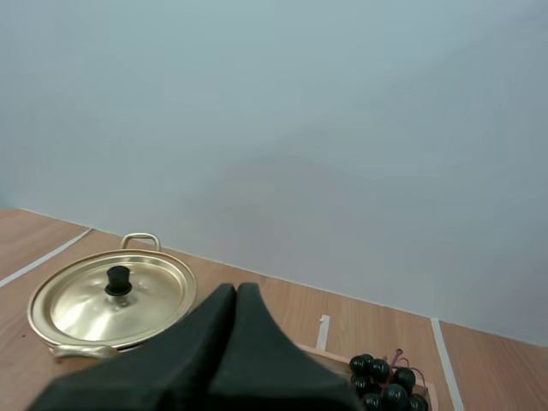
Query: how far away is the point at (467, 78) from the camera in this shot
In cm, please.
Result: It's about 38.0 cm away.
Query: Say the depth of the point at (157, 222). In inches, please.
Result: Estimated at 22.8 in.
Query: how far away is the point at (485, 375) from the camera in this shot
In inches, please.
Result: Around 16.7 in.
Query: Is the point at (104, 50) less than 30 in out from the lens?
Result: Yes
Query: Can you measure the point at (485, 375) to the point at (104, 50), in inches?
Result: Just about 27.0 in.
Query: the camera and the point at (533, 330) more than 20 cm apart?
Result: Yes
